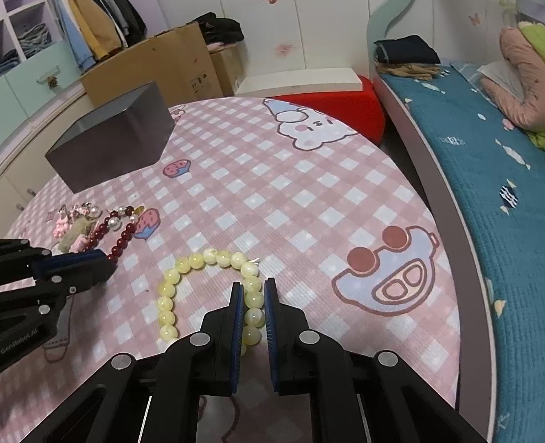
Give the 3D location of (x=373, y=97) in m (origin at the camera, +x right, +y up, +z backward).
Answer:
(0.499, 0.600, -1.051)

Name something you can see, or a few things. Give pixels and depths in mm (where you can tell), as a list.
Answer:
- pale cabinet (11, 94)
- blue sheet (500, 188)
- cardboard box (158, 66): 669 mm
- red stool (353, 111): 1116 mm

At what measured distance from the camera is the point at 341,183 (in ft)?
0.56

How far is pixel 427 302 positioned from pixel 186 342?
0.372 feet

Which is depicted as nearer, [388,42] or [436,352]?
[436,352]

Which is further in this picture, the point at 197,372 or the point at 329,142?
the point at 329,142

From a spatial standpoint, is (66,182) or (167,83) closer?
(66,182)

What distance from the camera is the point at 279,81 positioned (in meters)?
1.19

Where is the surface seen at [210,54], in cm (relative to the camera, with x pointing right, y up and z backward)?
(-27.6, 80.2, -98.5)

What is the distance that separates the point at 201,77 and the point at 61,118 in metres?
0.59

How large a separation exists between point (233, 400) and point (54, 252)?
0.23 metres

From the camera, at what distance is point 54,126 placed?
0.63m

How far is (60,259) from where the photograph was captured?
124mm

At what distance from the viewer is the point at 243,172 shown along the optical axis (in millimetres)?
198

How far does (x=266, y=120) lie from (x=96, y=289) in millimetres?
223

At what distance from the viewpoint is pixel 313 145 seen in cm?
20.5

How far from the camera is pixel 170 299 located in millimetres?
132

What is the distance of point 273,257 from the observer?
0.14 m
